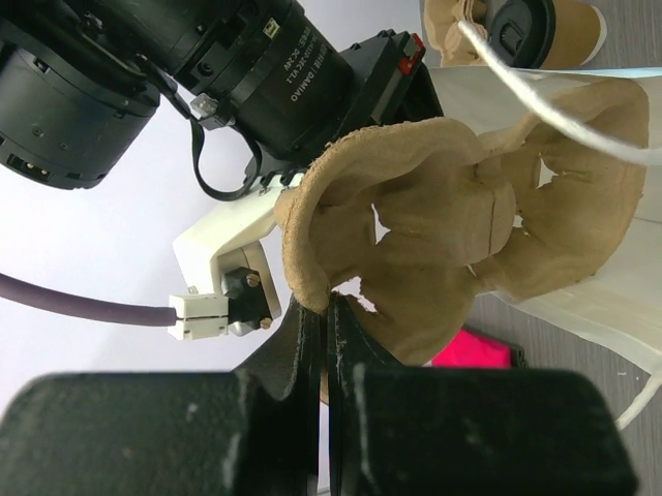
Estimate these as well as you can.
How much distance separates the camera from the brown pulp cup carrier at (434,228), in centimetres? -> 16 cm.
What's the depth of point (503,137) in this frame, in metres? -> 0.15 m.
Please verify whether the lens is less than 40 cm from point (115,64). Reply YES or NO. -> YES.
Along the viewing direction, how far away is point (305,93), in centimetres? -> 16 cm.
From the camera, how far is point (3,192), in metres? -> 0.60 m.
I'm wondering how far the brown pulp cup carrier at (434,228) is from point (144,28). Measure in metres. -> 0.13 m.
